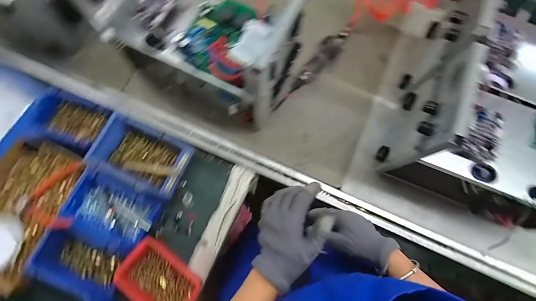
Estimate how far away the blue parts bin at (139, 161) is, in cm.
57.4
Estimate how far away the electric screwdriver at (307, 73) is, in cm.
68.5
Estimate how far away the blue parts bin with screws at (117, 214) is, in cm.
54.9
